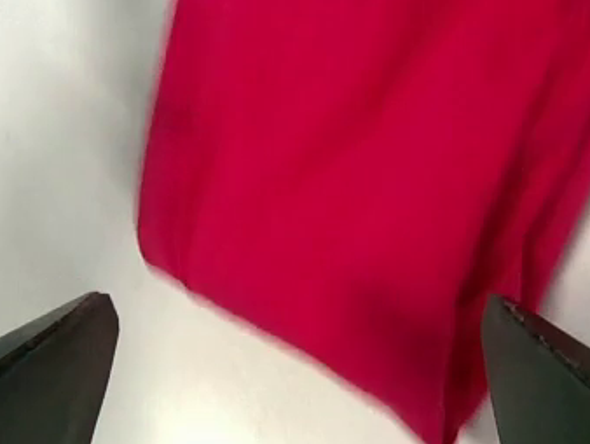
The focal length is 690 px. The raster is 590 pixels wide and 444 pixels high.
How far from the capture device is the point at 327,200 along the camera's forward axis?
264 millimetres

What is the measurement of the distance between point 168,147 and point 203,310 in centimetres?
9.7

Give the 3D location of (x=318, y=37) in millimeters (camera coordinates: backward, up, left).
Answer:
(-268, 72, -10)

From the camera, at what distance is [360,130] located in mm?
256

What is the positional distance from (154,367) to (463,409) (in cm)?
23.4

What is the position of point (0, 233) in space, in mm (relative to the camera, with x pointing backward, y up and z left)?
(-562, -9, 237)

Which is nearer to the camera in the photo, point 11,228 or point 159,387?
point 159,387

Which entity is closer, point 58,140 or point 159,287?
point 159,287

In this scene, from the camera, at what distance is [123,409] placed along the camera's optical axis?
0.45 m

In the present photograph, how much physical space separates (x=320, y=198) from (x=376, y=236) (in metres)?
0.03

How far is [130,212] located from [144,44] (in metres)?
0.10

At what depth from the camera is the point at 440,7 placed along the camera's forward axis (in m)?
0.23

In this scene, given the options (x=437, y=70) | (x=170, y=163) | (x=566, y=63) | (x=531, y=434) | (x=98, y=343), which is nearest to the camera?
(x=531, y=434)

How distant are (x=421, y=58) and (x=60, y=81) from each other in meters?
0.31

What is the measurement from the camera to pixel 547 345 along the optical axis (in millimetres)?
109

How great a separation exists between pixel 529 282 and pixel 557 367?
12.6 cm

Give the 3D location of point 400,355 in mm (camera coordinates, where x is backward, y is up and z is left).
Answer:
(-241, -47, -38)

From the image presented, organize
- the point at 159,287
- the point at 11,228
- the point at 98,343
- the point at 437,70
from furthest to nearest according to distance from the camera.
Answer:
1. the point at 11,228
2. the point at 159,287
3. the point at 437,70
4. the point at 98,343

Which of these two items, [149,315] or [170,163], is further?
[149,315]

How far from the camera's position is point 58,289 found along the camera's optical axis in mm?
497

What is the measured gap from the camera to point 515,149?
0.704 ft

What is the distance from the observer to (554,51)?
21.4cm

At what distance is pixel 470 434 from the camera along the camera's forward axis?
26.0 cm
